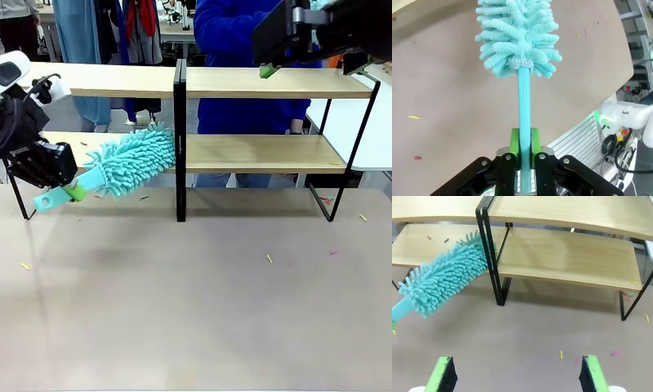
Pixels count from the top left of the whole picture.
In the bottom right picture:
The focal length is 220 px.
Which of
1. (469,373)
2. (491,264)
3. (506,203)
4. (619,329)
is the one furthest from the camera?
(619,329)

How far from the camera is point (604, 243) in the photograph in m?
0.633

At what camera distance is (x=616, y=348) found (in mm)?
612

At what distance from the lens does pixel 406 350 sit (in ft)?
2.060

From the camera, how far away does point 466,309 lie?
0.708 m

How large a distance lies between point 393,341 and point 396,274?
300 millimetres

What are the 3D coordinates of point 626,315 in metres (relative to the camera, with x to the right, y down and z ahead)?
(0.320, 0.062, 0.631)

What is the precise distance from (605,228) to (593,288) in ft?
1.159

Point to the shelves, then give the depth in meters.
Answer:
(564, 204), 0.448 meters

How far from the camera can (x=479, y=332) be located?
2.166ft

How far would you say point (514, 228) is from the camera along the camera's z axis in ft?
2.253

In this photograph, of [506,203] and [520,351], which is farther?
[520,351]

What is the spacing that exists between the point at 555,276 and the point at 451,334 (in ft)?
1.180

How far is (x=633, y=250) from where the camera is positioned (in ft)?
2.016

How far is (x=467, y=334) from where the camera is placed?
658mm

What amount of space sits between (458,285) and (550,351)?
0.316m

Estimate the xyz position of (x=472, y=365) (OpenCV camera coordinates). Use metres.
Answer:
(-0.142, 0.204, 0.602)
